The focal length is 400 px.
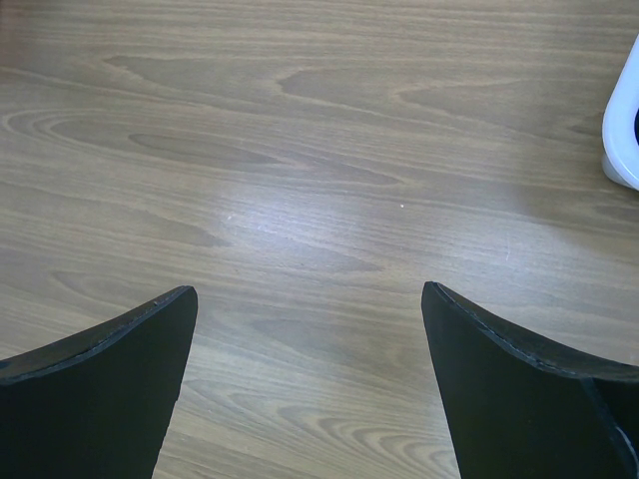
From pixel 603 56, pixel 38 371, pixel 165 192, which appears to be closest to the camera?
pixel 38 371

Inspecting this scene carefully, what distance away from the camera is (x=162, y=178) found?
36.9 cm

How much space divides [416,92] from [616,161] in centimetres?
16.6

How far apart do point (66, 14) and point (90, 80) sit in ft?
0.268

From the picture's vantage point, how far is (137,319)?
105 millimetres

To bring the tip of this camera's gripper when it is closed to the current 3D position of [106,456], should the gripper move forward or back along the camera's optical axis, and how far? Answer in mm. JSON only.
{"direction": "back", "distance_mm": 62}

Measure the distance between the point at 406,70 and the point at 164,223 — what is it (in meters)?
0.253

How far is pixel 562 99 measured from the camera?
0.299 meters

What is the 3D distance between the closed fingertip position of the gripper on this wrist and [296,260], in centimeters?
18.7

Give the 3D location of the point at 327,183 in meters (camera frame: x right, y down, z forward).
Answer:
(0.005, -0.050, 0.334)

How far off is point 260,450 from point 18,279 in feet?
0.978

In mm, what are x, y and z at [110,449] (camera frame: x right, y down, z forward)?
(-48, 47, 89)

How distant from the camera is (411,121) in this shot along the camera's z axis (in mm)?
323

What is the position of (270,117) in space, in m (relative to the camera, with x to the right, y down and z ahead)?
(-0.046, -0.111, 0.350)

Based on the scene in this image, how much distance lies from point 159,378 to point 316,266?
0.222 m

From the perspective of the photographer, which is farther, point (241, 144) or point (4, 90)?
point (4, 90)

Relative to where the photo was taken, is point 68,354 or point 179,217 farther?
point 179,217

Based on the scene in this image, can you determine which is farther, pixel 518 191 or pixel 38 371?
pixel 518 191

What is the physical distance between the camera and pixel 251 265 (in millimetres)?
344

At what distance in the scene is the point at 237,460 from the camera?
0.335 metres

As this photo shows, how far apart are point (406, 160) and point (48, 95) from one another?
373 millimetres

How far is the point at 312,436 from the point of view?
0.323 meters

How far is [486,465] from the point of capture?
0.092 metres

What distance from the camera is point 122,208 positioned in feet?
1.233

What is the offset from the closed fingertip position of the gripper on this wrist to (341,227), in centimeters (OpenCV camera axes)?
(2.2, -3.2, 18.0)

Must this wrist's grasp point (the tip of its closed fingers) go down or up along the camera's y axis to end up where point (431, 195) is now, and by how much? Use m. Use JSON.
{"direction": "up", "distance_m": 0.057}

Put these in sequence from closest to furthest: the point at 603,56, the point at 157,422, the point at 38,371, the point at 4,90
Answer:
the point at 38,371 < the point at 157,422 < the point at 603,56 < the point at 4,90
